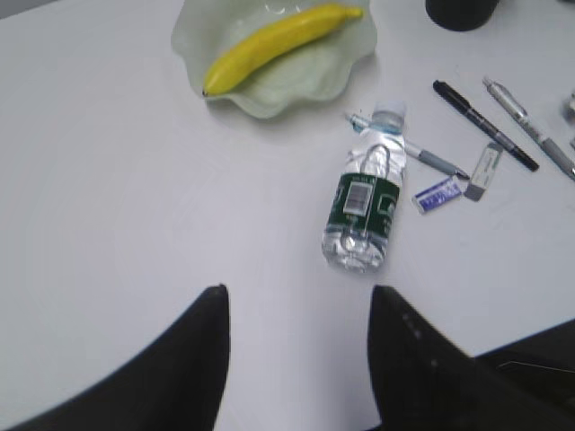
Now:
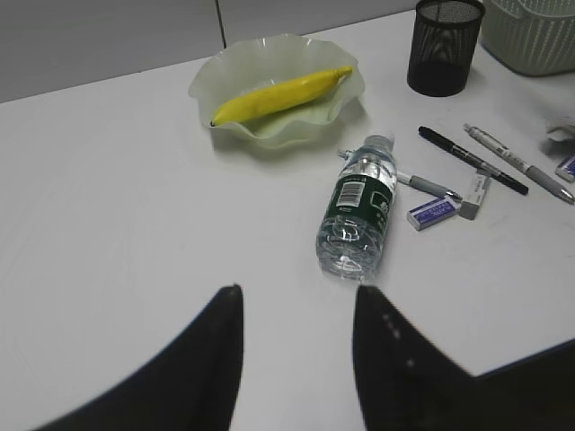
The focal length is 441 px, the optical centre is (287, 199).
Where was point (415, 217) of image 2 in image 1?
[420, 203]
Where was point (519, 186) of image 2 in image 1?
[531, 163]
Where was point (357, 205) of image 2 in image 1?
[364, 213]
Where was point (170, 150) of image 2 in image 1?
[162, 109]
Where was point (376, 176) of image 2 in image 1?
[385, 174]
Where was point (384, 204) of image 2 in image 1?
[391, 205]
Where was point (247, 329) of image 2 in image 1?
[260, 324]
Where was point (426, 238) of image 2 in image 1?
[430, 221]
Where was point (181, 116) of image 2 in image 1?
[169, 59]
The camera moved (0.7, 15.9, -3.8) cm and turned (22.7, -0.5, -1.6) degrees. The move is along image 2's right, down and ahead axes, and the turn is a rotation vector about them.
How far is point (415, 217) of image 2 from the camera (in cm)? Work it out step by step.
In image 1: (420, 203)
Lens distortion: small
With the camera's turn undone = (420, 203) rotated by (-22.7, 0.5, 1.6) degrees = (434, 393)
Disparity in y = 393 - 217 = 176 px
Pixels from centre = 393 - 199 = 194 px
Depth = (focal length * move down - pixels from centre * move ahead) / disparity = (441 * 15.9 - 194 * (-3.8)) / 176 = (7011.9 - (-737.2)) / 176 = 7749.1 / 176 = 44.0 cm
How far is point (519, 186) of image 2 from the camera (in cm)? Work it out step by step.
In image 1: (531, 163)
Lens distortion: small
With the camera's turn undone = (531, 163) rotated by (-22.7, 0.5, 1.6) degrees = (547, 350)
Disparity in y = 350 - 186 = 164 px
Pixels from centre = 350 - 199 = 151 px
Depth = (focal length * move down - pixels from centre * move ahead) / disparity = (441 * 15.9 - 151 * (-3.8)) / 164 = (7011.9 - (-573.8)) / 164 = 7585.7 / 164 = 46.3 cm
